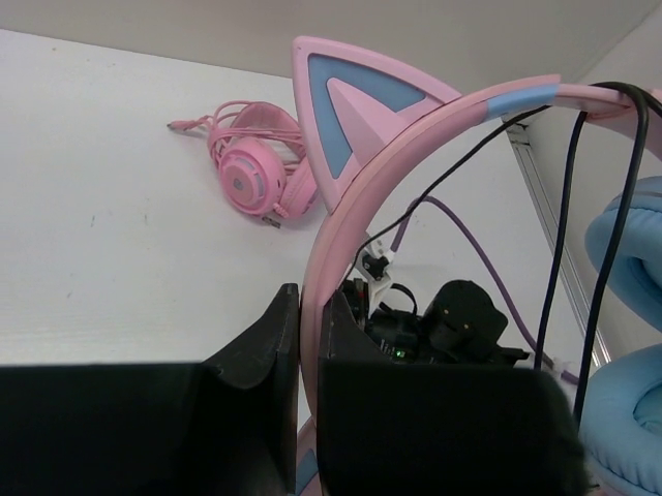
Query: I'm trying to tell which is farther from the camera, the spot at pixel <201, 68> or the spot at pixel <527, 129>.
Result: The farther one is the spot at pixel <527, 129>.
Query: Range to the spot at pixel <494, 157> (mm)? No need to be exact.
Result: It's about 860 millimetres away.
Query: What's the camera's distance to the spot at pixel <642, 240> (mm)? No need to be exact.
Result: Roughly 145 millimetres.
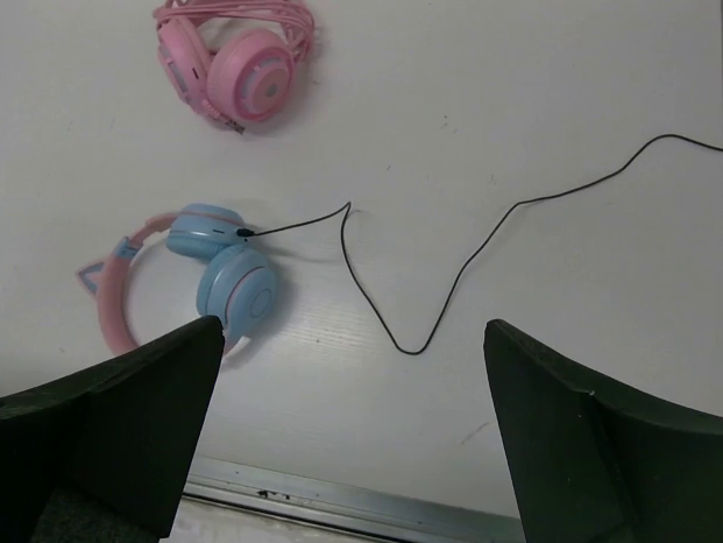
Query: I'm trying to tell which is farther from the camera, the spot at pixel <348, 42> or the spot at pixel <239, 277>.
Result: The farther one is the spot at pixel <348, 42>.
Query: Range to the spot at pixel <557, 202> (mm)? No need to be exact.
Result: It's about 483 millimetres away.
Query: What's the camera's distance to the spot at pixel <364, 361> (mm)? No need to be exact.
Result: Roughly 478 millimetres.
